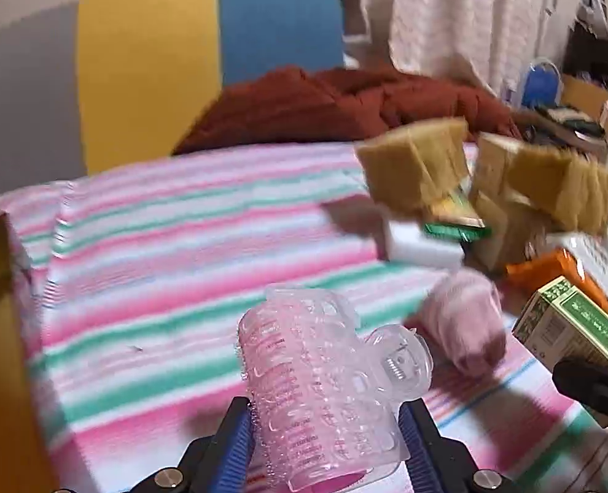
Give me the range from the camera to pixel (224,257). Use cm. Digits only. 28.0
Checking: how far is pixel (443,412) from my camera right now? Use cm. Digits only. 16.9
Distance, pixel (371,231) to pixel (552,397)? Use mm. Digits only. 203
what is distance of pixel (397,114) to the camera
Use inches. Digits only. 22.5
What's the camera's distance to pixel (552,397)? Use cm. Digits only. 17.2
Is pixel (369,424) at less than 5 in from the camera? yes
